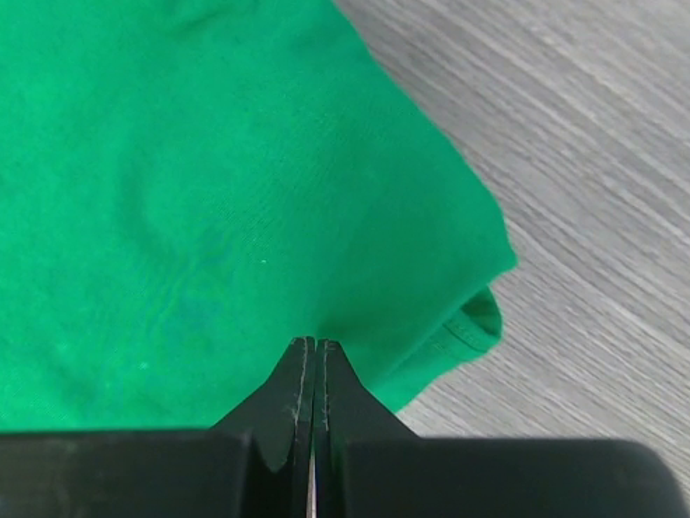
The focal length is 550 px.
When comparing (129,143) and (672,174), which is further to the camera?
(672,174)

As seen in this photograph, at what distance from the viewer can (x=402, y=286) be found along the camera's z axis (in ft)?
0.524

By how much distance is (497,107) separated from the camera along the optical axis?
7.44 inches

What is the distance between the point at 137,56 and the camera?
16.5cm

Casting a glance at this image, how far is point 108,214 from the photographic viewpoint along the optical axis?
0.553 feet

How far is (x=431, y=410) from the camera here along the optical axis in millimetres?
205

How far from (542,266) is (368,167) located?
80mm

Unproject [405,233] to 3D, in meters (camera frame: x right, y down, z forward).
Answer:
(0.017, -0.007, 0.159)

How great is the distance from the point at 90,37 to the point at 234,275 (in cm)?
8.3

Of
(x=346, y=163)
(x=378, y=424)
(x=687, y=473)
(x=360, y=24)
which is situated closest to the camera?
(x=378, y=424)

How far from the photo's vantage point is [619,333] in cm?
20.4

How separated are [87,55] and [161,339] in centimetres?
9.0

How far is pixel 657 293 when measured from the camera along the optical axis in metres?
0.202

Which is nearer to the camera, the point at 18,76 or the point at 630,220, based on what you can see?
the point at 18,76

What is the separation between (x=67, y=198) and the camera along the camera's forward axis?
0.169m

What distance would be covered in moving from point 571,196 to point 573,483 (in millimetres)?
179

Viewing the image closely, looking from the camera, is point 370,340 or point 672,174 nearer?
point 370,340

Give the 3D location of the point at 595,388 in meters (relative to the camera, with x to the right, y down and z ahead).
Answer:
(0.095, 0.049, 0.207)

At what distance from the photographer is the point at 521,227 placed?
196mm

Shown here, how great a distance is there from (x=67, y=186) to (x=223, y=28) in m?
0.068

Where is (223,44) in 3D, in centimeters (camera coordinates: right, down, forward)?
(-3.6, -6.4, 16.4)

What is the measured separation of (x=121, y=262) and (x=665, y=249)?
0.188 meters

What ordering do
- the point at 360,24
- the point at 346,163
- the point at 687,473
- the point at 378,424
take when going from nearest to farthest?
the point at 378,424 < the point at 346,163 < the point at 360,24 < the point at 687,473
